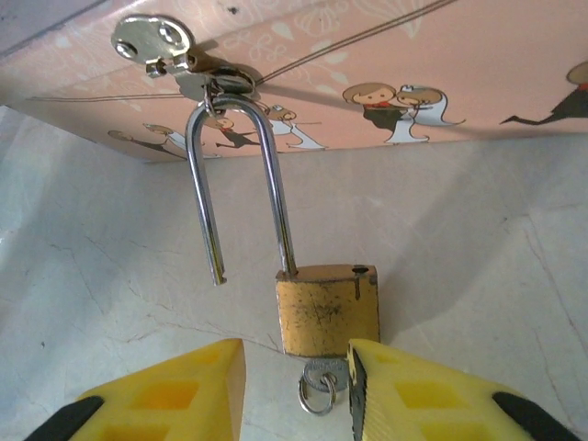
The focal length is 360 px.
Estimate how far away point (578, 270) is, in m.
0.092
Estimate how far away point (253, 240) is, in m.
0.151
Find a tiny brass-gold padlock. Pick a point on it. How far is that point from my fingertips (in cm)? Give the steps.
Where the fingertips would meet: at (295, 357), depth ≈ 9.3 cm
Tiny brass-gold padlock: at (327, 303), depth ≈ 10.5 cm
Forward = object depth − fingertip depth = 10.5 − 9.3 = 1.2 cm
Right of the fingertips ≈ 0.9 cm
Down from the fingertips ≈ -1.1 cm
Total distance = √(forward² + right² + down²) = √(1.2² + 0.9² + (-1.1)²) = 1.9 cm
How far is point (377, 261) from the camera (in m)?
0.121
